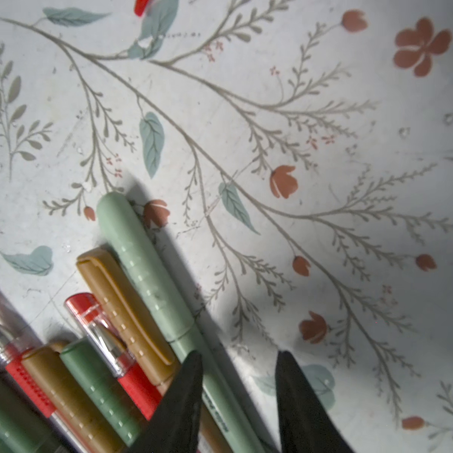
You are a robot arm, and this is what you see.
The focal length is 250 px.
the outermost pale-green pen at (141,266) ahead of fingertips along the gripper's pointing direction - 1.6cm
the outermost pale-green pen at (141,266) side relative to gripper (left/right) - left
